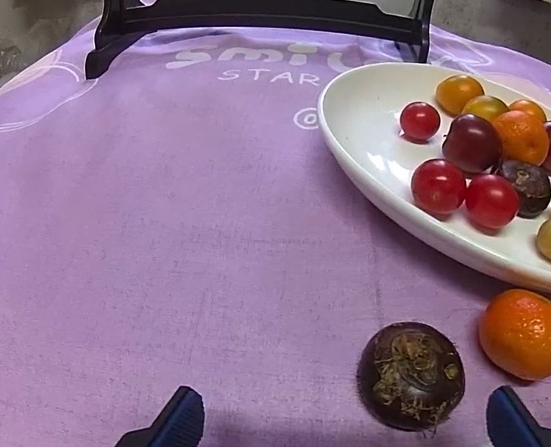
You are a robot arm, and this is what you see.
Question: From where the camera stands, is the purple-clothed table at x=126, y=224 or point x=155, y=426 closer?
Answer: Point x=155, y=426, I think.

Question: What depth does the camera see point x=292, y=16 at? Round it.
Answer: About 39 cm.

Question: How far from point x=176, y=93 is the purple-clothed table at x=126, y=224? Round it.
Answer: Looks like 15 cm.

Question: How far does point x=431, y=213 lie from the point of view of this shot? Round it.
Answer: It's about 20 cm away.

